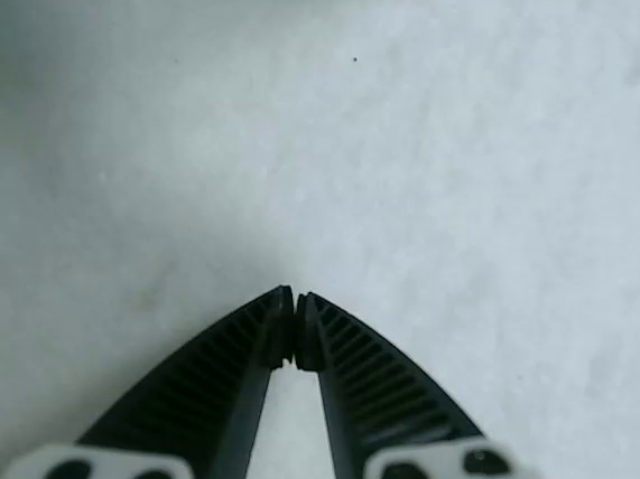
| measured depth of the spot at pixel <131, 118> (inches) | 5.3 |
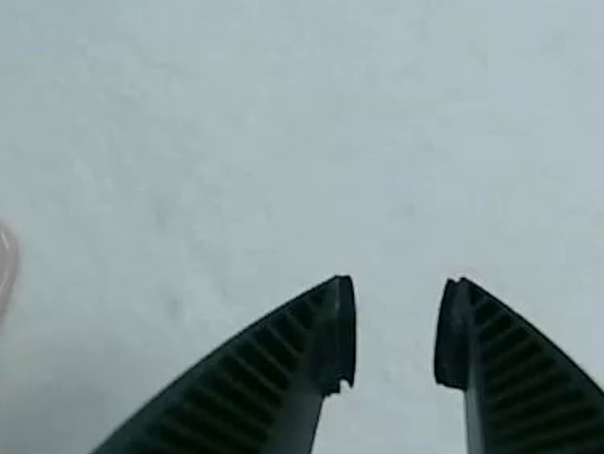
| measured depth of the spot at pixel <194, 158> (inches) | 11.3 |
